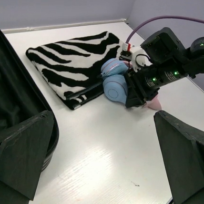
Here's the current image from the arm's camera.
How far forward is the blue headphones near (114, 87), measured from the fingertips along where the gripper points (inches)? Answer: 10.5 inches
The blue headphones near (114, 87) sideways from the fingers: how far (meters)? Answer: right 0.017 meters
